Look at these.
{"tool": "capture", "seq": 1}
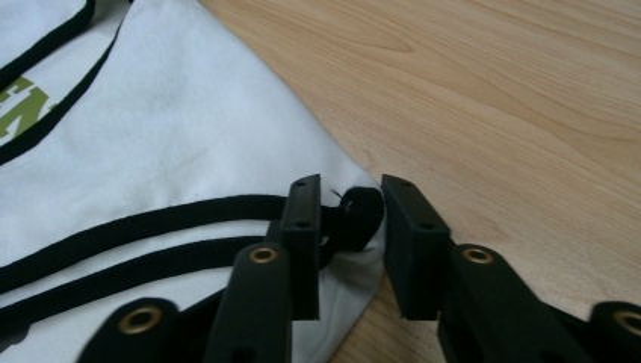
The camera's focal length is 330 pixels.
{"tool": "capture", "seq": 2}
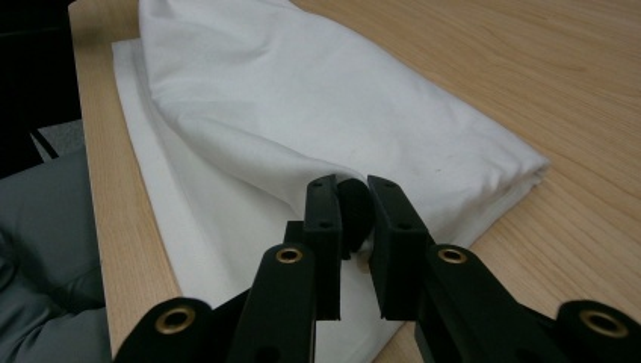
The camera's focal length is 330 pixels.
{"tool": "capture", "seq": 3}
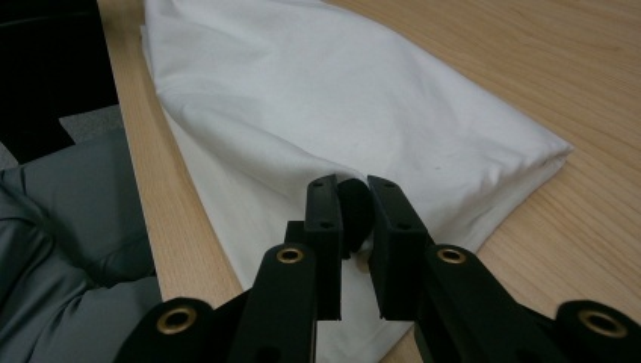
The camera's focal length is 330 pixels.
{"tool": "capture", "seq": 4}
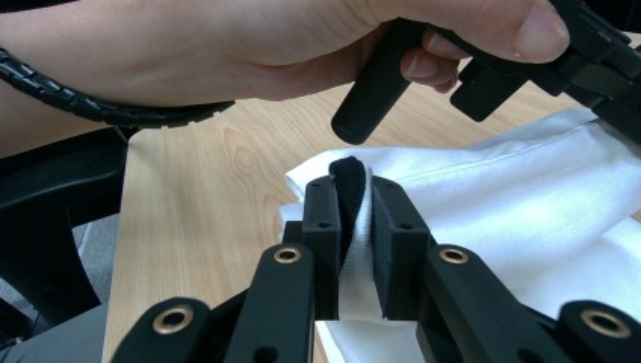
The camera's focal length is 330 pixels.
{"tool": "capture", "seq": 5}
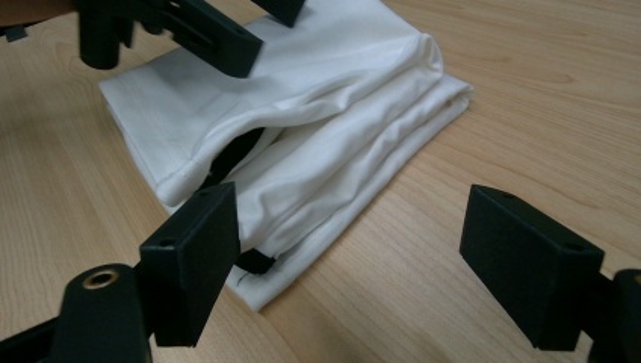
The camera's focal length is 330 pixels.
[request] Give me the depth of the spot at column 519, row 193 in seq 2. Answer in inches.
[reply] about 6.7 in
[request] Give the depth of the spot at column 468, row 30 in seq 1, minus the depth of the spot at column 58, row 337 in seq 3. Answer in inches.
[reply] -2.3 in
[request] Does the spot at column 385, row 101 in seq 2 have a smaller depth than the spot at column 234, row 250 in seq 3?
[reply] no
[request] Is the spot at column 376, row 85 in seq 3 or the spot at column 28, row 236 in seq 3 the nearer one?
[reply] the spot at column 376, row 85 in seq 3
